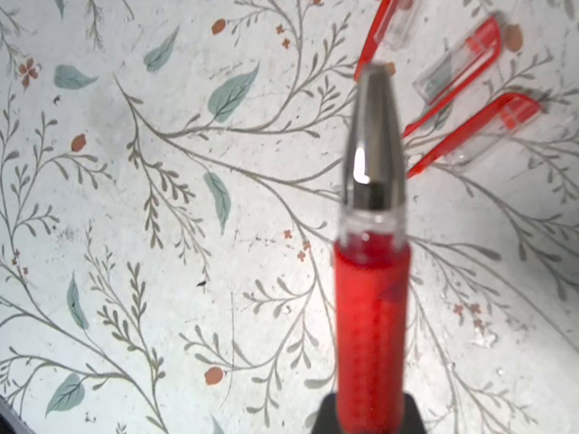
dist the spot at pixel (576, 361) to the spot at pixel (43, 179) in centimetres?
26.8 centimeters

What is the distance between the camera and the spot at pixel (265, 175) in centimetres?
19.3 centimeters

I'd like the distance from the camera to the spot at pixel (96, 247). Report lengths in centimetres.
24.6 centimeters

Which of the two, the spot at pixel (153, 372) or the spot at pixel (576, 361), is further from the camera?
the spot at pixel (153, 372)

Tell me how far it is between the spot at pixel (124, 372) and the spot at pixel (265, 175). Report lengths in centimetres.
12.2 centimeters

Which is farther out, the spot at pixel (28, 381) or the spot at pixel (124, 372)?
the spot at pixel (28, 381)

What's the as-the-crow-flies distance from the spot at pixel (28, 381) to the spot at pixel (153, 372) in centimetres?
9.0 centimeters

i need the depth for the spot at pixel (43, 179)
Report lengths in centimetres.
26.3 centimeters

